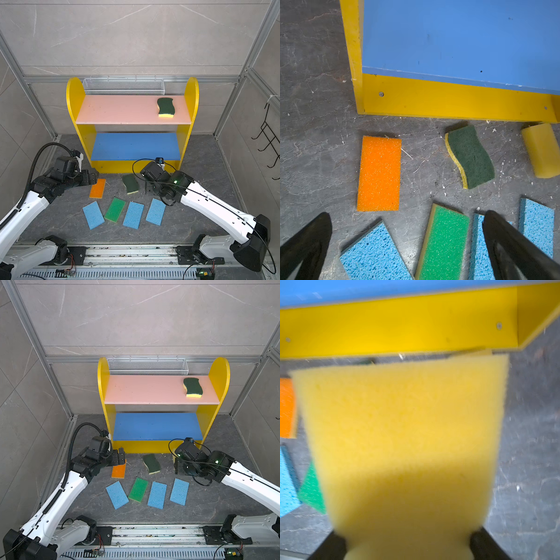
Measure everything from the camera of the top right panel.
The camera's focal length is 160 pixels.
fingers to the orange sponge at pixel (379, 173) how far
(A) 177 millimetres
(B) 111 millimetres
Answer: A
